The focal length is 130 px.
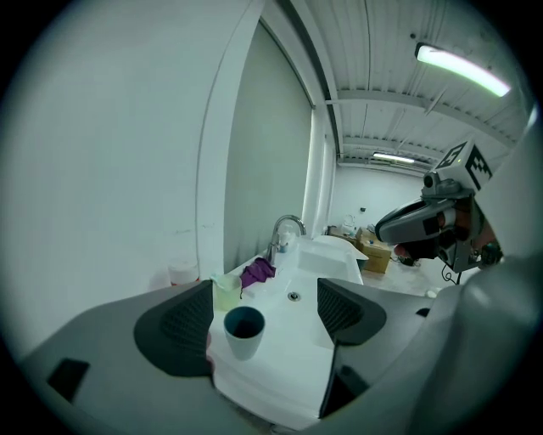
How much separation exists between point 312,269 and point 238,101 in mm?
1037

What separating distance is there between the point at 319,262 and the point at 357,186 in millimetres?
4606

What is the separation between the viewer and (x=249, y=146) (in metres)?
0.610

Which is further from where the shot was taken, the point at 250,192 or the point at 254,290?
the point at 250,192

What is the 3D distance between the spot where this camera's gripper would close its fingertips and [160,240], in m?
0.276

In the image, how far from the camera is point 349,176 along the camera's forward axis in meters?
4.170

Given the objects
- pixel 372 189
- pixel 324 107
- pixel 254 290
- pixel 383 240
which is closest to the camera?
pixel 383 240

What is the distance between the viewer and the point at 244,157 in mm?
603

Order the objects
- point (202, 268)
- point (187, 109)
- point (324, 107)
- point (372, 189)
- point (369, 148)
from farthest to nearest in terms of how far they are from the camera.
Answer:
point (372, 189) > point (369, 148) > point (324, 107) > point (202, 268) > point (187, 109)

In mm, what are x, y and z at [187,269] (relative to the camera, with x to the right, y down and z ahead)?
(-149, 93, 198)

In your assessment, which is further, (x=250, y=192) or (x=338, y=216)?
(x=338, y=216)

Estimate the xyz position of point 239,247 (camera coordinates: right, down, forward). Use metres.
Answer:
(-0.170, 0.166, 0.691)

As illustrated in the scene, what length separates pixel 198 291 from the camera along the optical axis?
0.061 meters

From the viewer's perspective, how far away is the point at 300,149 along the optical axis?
1.343m

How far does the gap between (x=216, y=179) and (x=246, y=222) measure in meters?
0.397

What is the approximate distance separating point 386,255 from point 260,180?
2.508 meters

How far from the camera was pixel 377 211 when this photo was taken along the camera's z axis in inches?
150.99

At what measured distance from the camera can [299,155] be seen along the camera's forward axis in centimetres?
130.9

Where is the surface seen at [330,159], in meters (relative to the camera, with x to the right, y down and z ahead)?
(1.377, -1.344, 2.622)

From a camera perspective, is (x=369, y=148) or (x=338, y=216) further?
(x=338, y=216)

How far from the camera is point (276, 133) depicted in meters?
0.822

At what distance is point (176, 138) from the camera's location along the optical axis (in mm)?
216

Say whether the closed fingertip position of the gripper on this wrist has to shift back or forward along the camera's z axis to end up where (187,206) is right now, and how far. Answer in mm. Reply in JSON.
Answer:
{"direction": "forward", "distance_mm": 164}

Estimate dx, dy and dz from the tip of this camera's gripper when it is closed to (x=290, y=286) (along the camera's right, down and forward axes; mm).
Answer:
(103, 323, 535)

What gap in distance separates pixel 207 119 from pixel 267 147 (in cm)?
55.4

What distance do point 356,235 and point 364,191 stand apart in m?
2.407

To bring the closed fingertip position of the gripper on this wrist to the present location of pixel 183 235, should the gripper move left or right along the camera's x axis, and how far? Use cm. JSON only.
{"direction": "left", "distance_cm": 21.9}
